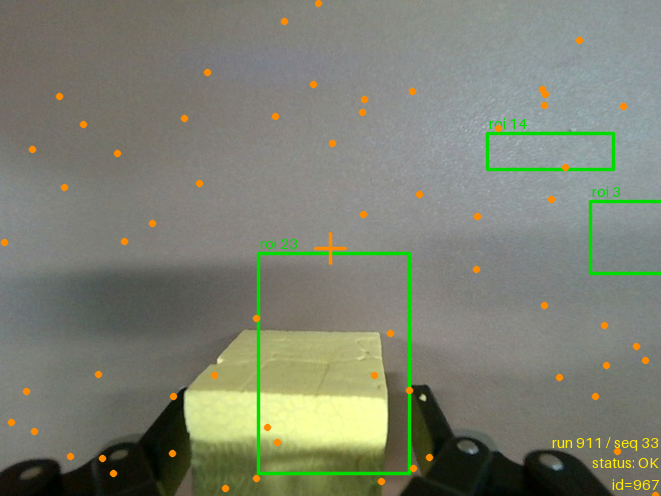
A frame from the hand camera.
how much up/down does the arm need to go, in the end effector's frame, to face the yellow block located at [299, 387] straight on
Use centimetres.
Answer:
2.6 up
